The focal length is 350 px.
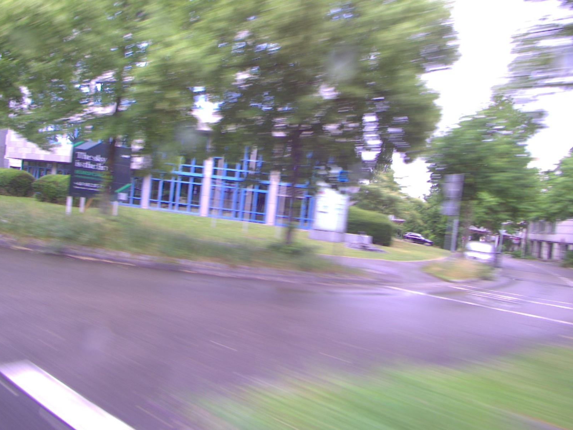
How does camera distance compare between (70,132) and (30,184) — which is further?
(30,184)

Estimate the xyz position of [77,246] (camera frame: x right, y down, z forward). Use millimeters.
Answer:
(-5505, 802, 9467)

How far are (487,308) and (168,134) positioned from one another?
9.97 m

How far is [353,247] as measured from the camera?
2029 cm

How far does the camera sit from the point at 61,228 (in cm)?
904

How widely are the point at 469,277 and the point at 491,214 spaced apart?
14.6 m

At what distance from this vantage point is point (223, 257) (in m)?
10.1

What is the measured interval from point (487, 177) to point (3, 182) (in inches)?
1267

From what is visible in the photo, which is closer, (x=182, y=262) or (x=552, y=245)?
(x=182, y=262)

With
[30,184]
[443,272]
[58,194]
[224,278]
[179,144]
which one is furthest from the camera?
[30,184]

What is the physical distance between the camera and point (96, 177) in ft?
65.0

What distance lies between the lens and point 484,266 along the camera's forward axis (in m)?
15.9

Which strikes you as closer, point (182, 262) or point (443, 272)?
point (182, 262)

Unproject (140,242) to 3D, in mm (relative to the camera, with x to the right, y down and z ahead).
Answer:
(-4026, 720, 9827)

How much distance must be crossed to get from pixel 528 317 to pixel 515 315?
0.27m

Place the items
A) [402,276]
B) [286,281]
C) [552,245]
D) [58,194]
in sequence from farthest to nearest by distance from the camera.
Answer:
[552,245] > [58,194] > [402,276] > [286,281]

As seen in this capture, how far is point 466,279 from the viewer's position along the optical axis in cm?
1401

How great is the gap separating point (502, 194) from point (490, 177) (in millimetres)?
1309

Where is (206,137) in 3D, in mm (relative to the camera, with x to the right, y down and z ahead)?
(-6974, -6502, 31190)

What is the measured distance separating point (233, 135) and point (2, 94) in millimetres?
9392

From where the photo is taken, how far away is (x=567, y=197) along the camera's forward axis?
79.8ft

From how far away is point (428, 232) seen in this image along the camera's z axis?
185 ft

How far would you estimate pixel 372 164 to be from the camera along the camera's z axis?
12224 millimetres
